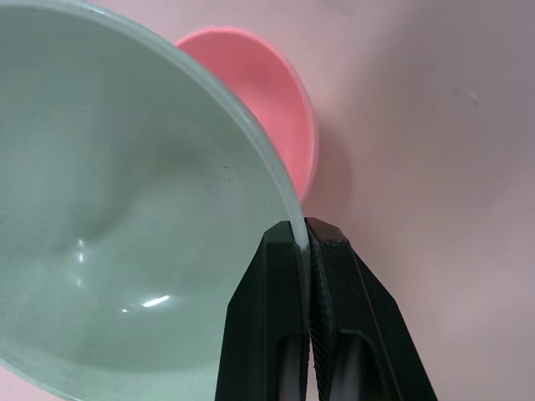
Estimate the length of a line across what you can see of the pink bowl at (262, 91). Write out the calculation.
True size ≈ 8.8 cm
Opposite edges: (212, 27), (316, 159)
Size in the image = √((316 − 212)² + (159 − 27)²) = 168 px
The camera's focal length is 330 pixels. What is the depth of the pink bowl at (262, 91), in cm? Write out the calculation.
Distance = focal length × true size ÷ size in the image = 330 × 8.8 ÷ 168 = 17.3 cm
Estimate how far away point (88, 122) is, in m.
0.116
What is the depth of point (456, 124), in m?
0.181
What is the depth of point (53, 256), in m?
0.141
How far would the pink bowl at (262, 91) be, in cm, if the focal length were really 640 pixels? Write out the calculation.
Distance = focal length × true size ÷ size in the image = 640 × 8.8 ÷ 168 = 33.5 cm
